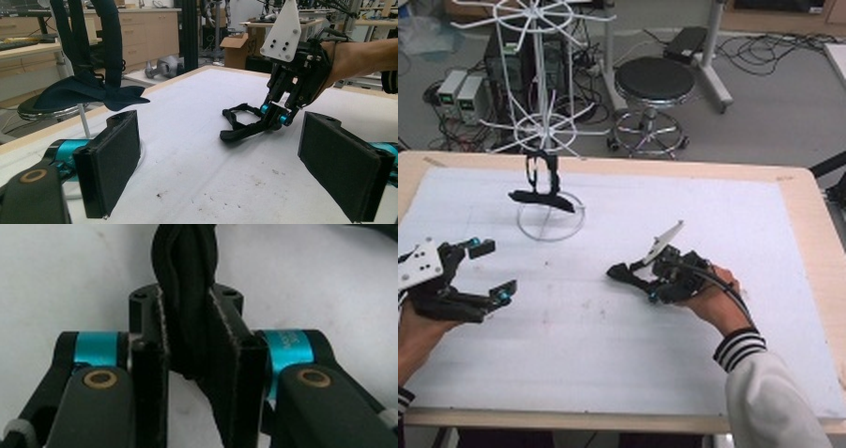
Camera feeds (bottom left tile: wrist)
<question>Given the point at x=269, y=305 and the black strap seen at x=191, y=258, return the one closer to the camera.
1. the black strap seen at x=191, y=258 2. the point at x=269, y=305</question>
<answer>1. the black strap seen at x=191, y=258</answer>
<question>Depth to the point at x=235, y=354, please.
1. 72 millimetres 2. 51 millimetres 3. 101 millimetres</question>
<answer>1. 72 millimetres</answer>
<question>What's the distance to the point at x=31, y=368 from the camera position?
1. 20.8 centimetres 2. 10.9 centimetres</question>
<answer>2. 10.9 centimetres</answer>
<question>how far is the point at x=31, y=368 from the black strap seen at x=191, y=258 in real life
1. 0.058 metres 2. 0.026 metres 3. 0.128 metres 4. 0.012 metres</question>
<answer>1. 0.058 metres</answer>
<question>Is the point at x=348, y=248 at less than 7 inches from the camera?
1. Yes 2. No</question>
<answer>1. Yes</answer>
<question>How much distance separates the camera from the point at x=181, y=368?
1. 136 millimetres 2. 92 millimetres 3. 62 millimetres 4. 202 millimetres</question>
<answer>2. 92 millimetres</answer>
